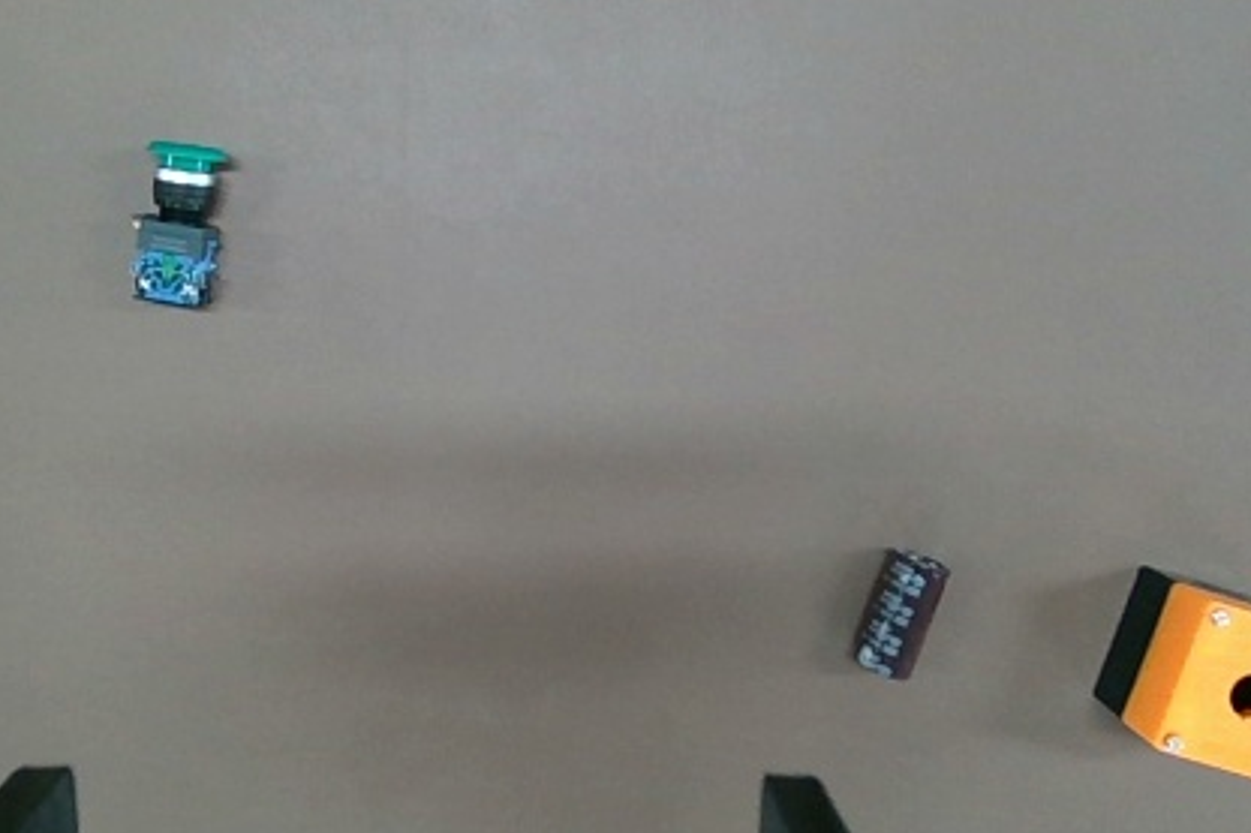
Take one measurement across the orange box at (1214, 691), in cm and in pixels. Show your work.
Actual size: about 8.2 cm
Edge pixels: (1188, 760), (1249, 599)
Apparent size = sqrt((1249 - 1188)^2 + (760 - 599)^2) = 172 px
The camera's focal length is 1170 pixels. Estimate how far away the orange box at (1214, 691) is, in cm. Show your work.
Depth = focal length * actual size / apparent size = 1170 * 8.2 / 172 = 55.8 cm
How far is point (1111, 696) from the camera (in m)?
0.606
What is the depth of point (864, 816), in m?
0.627
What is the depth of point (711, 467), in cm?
60.4
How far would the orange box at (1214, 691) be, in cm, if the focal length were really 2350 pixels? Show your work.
Depth = focal length * actual size / apparent size = 2350 * 8.2 / 172 = 112.0 cm
